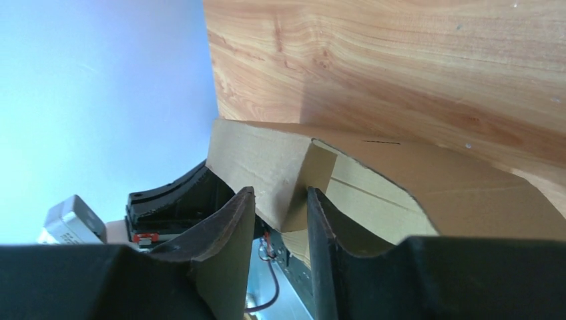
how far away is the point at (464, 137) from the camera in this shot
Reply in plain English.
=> The range from the camera to the point at (464, 137) is 16.3 centimeters.
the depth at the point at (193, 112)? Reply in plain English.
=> The camera depth at the point at (193, 112) is 69.9 centimeters.
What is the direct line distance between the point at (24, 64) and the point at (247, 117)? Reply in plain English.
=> The distance of the point at (24, 64) from the point at (247, 117) is about 42.6 centimeters.
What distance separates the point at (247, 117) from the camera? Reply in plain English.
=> In this image, the depth of the point at (247, 117) is roughly 49.5 centimeters.
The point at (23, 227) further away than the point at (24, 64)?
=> Yes
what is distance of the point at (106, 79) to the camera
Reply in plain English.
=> The estimated depth of the point at (106, 79) from the camera is 58.6 centimeters.
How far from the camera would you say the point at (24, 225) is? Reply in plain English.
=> The z-distance from the camera to the point at (24, 225) is 64.0 centimeters.
